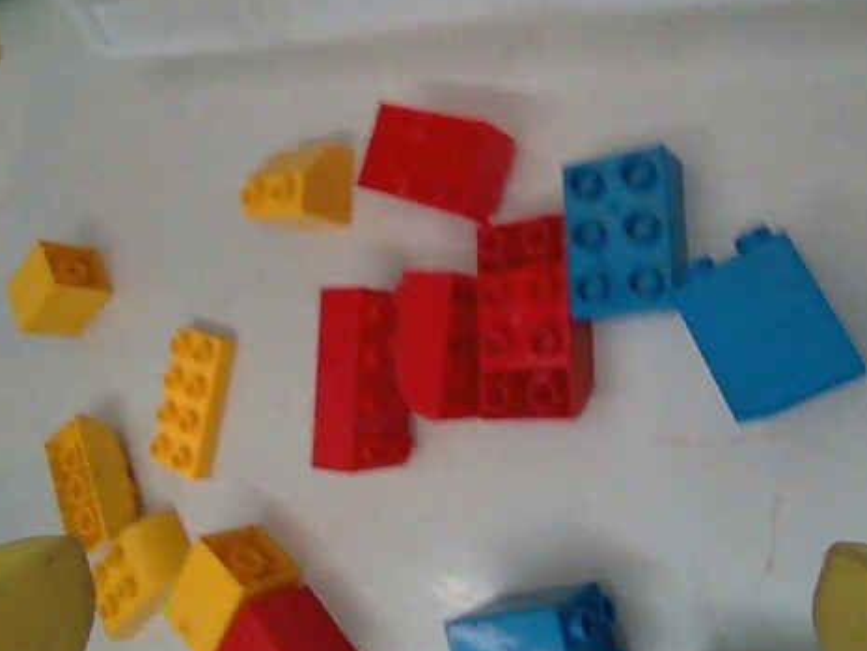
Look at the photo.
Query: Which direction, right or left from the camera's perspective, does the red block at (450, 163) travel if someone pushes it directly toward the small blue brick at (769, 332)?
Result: right
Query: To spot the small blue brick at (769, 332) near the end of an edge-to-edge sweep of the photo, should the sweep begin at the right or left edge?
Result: left
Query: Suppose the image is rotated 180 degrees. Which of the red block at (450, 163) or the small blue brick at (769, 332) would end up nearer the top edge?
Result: the small blue brick
